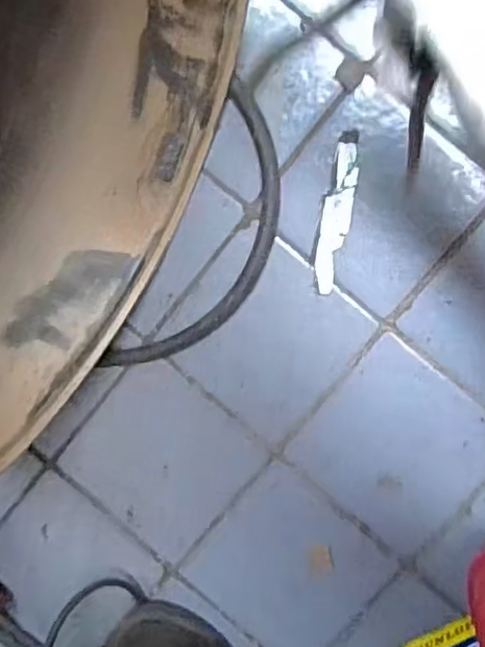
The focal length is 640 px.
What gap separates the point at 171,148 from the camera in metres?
0.527

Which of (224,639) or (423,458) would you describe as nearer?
(423,458)

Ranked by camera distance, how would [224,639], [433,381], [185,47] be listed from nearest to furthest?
[185,47]
[433,381]
[224,639]

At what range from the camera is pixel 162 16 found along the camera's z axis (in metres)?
0.475

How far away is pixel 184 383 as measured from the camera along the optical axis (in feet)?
1.938

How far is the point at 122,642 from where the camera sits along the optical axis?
59.6 centimetres

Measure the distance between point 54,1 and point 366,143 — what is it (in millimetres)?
266

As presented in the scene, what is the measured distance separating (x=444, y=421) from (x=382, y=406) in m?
0.054

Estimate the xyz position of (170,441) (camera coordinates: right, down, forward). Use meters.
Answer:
(-0.063, 0.106, 0.604)

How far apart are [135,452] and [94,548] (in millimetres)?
103

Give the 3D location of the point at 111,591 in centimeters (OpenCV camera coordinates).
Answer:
(-12.0, 25.0, 64.4)

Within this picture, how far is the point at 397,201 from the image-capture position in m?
0.521

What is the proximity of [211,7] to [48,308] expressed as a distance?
0.259 m

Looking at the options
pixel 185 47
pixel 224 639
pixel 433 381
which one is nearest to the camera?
pixel 185 47

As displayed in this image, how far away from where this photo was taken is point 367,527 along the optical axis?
1.869 feet

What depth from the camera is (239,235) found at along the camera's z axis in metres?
0.554

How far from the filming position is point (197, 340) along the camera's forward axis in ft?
1.901

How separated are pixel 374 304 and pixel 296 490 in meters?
0.179

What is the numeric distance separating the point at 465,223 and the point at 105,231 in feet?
0.972

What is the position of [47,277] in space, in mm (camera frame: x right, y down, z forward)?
(-153, -39, 532)

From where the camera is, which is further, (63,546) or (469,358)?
(63,546)

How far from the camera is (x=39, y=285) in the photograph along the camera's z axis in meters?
0.529

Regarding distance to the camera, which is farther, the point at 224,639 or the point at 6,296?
the point at 224,639
